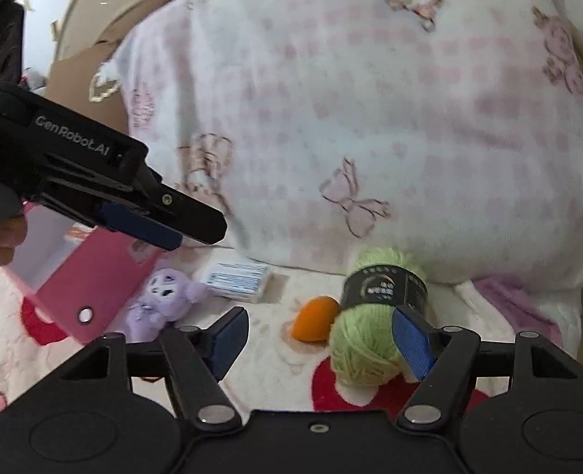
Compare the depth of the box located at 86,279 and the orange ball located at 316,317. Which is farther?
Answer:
the box
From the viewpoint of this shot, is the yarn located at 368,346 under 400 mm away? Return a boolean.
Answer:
true
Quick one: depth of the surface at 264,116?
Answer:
about 368 mm
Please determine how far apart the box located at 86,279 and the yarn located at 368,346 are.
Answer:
about 323 mm
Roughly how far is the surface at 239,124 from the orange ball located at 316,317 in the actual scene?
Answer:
about 232 mm
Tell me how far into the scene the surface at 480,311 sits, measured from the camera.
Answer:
about 279 mm
